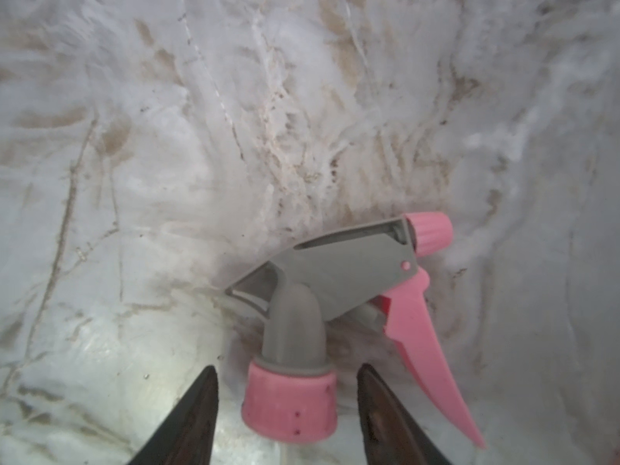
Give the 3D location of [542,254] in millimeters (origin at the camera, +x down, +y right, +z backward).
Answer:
(9, 95, -116)

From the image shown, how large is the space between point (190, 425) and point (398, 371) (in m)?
0.079

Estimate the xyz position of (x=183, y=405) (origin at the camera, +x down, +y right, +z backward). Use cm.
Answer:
(4.6, -3.6, -7.1)

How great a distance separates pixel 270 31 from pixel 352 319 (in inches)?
4.37

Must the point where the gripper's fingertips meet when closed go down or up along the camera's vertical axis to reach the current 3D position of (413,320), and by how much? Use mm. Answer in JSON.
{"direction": "up", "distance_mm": 22}

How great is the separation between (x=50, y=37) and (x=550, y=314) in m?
0.223

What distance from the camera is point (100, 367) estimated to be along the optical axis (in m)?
0.094

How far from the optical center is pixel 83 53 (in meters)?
0.092

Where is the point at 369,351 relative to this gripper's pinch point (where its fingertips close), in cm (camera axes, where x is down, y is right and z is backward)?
(-0.6, 3.1, -1.2)

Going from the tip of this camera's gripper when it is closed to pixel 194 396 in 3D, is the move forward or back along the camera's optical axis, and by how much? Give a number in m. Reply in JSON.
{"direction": "back", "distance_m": 0.020}

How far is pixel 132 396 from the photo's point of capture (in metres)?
0.095

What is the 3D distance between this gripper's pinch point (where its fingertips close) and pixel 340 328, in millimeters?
26

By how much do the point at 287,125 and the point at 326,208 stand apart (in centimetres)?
3.4

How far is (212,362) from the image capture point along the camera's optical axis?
9.9 centimetres

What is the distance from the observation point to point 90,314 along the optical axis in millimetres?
93

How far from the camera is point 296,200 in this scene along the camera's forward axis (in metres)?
0.103

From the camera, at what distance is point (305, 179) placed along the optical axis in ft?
0.338

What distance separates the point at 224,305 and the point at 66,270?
0.061 m

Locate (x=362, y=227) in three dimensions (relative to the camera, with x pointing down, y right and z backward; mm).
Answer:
(-2, 19, -100)

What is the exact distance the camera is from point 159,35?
0.095 metres

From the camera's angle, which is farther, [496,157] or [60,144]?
[496,157]

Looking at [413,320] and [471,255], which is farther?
[471,255]

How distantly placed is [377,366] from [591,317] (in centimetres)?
9.2

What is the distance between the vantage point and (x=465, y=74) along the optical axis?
0.364 ft
